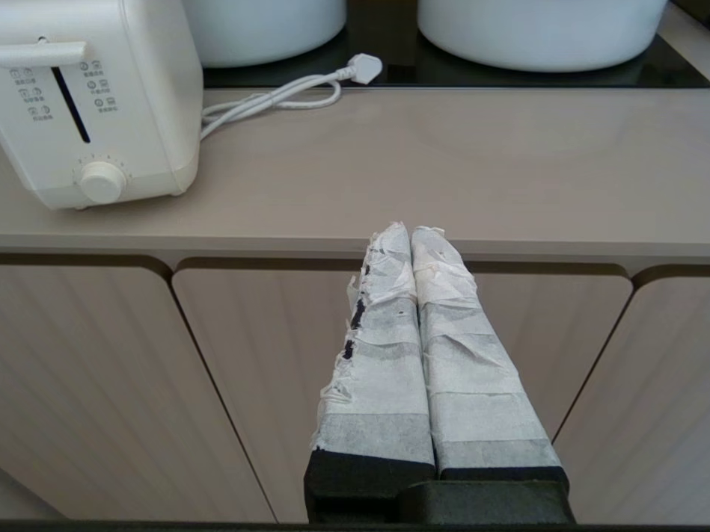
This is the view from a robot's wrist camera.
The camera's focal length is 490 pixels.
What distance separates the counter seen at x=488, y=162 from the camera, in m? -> 0.471 metres
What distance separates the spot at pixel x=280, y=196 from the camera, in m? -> 0.444 metres
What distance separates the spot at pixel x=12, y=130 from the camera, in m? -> 0.354 metres
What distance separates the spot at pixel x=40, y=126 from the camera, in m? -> 0.354 metres
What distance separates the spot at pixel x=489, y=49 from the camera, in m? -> 0.594 metres
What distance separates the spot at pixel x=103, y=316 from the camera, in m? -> 0.487 metres
